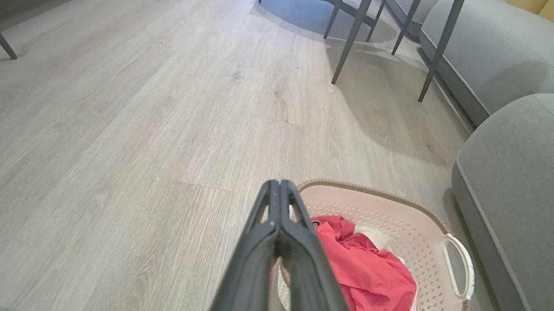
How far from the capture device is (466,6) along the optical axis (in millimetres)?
1208

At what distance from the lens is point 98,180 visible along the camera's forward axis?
60.5cm

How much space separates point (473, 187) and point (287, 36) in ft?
3.592

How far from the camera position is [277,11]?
159.9 cm

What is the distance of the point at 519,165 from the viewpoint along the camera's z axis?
500mm

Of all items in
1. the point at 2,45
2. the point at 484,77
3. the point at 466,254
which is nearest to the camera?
the point at 466,254

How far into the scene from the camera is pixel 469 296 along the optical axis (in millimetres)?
381

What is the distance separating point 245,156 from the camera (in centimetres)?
72.8

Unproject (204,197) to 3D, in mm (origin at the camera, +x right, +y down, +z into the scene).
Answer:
(-165, 95, 615)

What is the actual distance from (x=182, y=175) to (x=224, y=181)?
9.9 centimetres

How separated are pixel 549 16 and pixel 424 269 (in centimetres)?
190.4

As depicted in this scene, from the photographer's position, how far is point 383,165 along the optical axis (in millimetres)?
793

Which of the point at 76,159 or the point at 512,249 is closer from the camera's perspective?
the point at 512,249

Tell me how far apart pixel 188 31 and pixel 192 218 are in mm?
957

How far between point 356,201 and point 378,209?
5.1 cm

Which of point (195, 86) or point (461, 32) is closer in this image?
point (195, 86)

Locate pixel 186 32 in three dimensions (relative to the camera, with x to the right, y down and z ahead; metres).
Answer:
(-0.402, -0.546, 1.186)

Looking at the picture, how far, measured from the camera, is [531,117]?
0.517 m

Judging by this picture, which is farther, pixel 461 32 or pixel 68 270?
pixel 461 32

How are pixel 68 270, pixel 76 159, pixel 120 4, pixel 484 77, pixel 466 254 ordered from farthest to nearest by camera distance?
pixel 120 4 > pixel 484 77 > pixel 76 159 > pixel 68 270 > pixel 466 254

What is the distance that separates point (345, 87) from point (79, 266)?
1.004 m

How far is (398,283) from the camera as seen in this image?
46.7cm

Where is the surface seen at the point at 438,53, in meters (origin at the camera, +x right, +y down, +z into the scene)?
(0.648, -0.411, 1.036)
